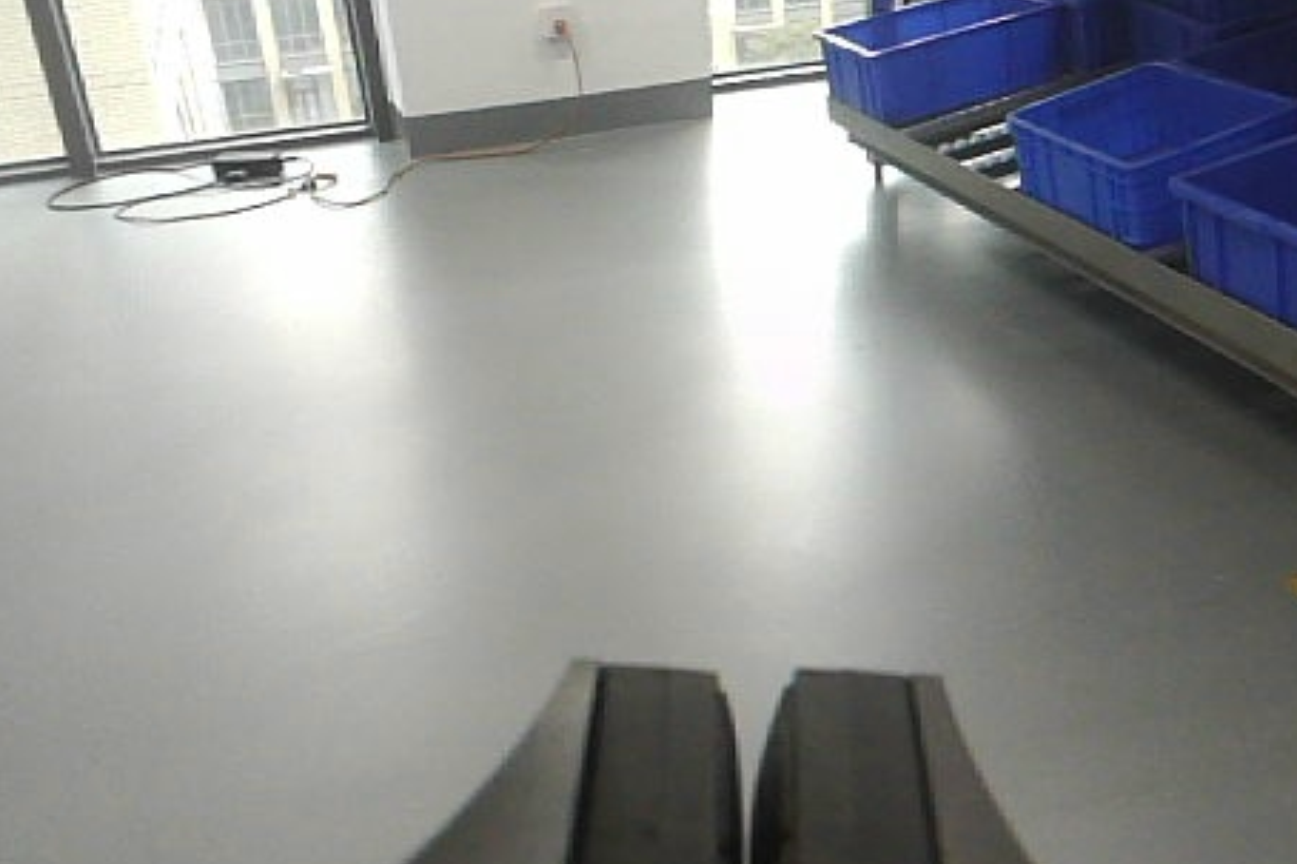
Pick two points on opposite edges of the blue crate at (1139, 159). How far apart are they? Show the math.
True size: about 43.2 cm
Edge pixels: (1034, 197), (1289, 105)
Size in the image = sqrt((1289 - 1034)^2 + (197 - 105)^2) = 271 px
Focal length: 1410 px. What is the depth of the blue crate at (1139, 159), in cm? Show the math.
Distance from the camera = focal length * true size / size in the image = 1410 * 43.2 / 271 = 224.8 cm
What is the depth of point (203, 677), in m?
1.768
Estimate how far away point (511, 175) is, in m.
3.815
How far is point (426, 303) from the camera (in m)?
2.953
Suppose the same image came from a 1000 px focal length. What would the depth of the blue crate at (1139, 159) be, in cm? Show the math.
Distance from the camera = focal length * true size / size in the image = 1000 * 43.2 / 271 = 159.4 cm
